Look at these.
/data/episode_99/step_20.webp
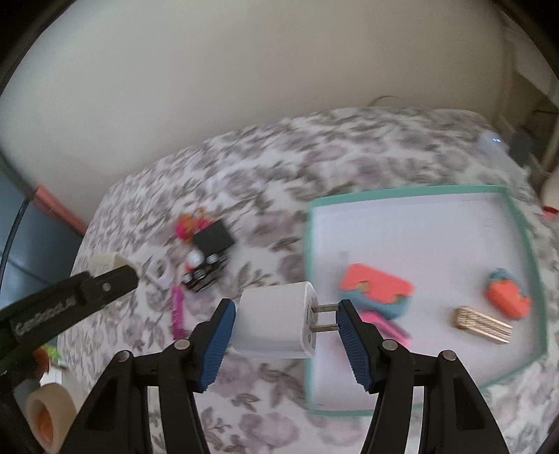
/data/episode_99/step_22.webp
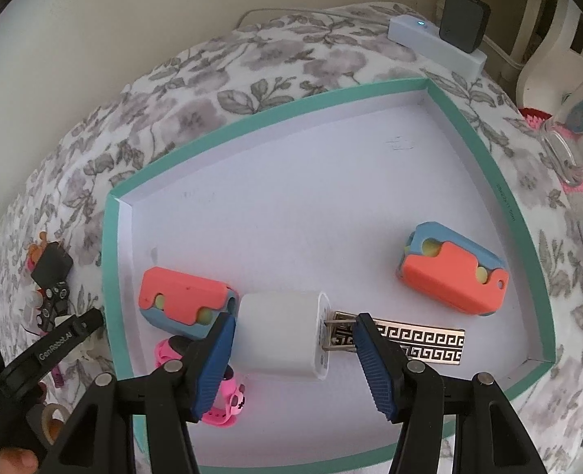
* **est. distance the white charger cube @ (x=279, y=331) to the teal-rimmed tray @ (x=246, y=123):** 14.1 centimeters
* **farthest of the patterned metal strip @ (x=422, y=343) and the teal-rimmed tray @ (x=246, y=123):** the teal-rimmed tray
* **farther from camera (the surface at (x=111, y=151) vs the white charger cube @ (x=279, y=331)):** the surface at (x=111, y=151)
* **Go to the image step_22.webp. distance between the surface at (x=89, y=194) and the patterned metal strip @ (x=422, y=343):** 35.6 centimeters
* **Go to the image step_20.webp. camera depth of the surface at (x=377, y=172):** 27.3 centimeters
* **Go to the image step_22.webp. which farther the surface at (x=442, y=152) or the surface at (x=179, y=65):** the surface at (x=179, y=65)
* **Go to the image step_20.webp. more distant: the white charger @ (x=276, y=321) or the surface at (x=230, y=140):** the surface at (x=230, y=140)
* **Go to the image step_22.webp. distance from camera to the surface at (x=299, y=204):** 16.7 centimeters
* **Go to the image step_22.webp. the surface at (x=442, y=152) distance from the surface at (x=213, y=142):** 17.4 centimeters
